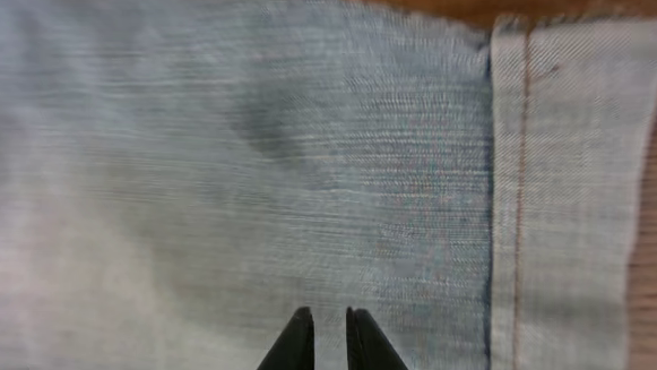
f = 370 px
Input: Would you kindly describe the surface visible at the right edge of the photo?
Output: It is a brown surface that looks like wood.
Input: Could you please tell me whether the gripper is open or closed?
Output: The gripper appears to be slightly open, with a narrow gap between its two fingertips.
Input: Guess how far the spot at (439, 178) is from the lens.
Output: From the lens, the spot at (439, 178) is about 116 mm away.
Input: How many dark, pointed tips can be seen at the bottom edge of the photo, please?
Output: There are two dark, pointed tips at the bottom edge.
